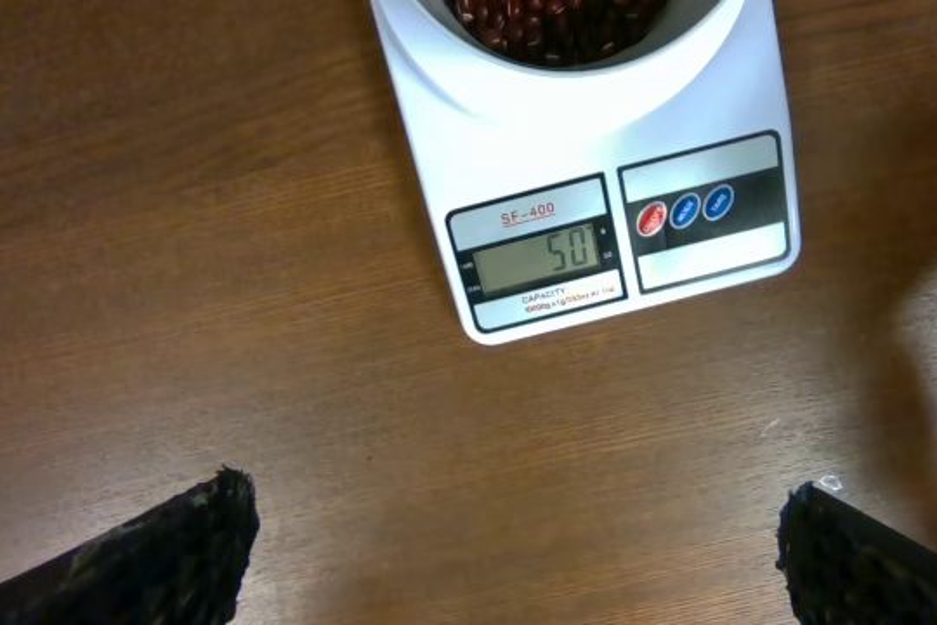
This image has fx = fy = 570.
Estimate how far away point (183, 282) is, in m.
0.259
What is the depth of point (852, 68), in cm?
24.7
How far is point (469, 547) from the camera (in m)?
0.288
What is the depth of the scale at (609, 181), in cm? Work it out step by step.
Actual size ≈ 15.3 cm
Edge pixels: (418, 176), (785, 89)
Size in the image = √((785 − 418)² + (176 − 89)²) = 377 px
Distance = focal length × actual size ÷ size in the image = 570 × 15.3 ÷ 377 = 23.1 cm
